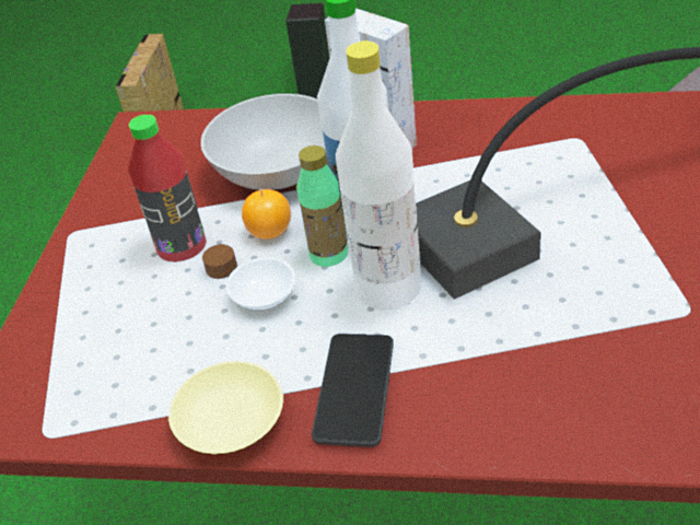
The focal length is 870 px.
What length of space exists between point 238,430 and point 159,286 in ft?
0.829

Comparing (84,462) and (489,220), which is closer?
(84,462)

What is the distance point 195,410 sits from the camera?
88.0 cm

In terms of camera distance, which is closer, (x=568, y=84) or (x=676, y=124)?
(x=568, y=84)

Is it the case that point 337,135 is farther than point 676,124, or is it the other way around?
point 676,124

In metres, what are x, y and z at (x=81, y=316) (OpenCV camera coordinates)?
(-0.314, 0.063, 1.008)

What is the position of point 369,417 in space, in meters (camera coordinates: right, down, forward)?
(0.019, 0.151, 0.848)

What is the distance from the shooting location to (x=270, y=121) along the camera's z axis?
121.6 centimetres

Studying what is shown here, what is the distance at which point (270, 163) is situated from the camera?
1.186m

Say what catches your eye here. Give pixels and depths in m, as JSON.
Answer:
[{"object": "bottle", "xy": [321, 208], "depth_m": 0.966}, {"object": "bowl", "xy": [225, 407], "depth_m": 0.881}]

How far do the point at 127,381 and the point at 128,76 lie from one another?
6.608 ft

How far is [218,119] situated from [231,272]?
259 mm

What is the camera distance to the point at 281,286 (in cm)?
100.3

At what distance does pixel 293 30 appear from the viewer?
2.877 meters

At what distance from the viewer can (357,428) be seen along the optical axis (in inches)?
33.05

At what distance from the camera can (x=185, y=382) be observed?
34.93 inches

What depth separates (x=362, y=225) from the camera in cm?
88.7

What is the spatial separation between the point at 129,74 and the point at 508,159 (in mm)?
1908
